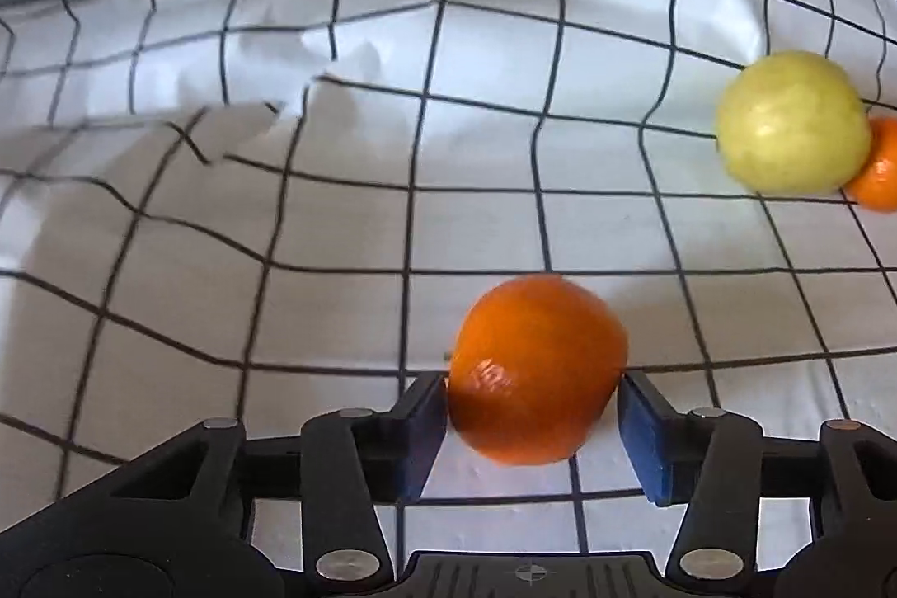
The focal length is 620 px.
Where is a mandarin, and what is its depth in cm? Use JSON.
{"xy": [537, 368], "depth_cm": 13.0}
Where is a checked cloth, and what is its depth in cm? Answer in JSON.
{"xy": [196, 270], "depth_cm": 16.9}
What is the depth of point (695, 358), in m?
0.19
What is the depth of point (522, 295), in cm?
14.1
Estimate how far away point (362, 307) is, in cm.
18.8
